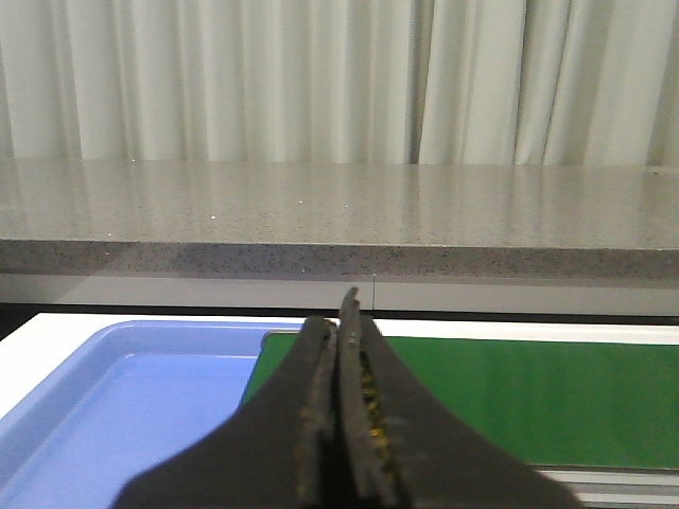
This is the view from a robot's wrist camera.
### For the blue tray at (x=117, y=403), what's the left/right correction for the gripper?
left: 7.2 in

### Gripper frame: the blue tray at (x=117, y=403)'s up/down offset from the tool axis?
down: 8.6 in

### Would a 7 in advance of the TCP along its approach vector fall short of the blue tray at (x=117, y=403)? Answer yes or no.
yes

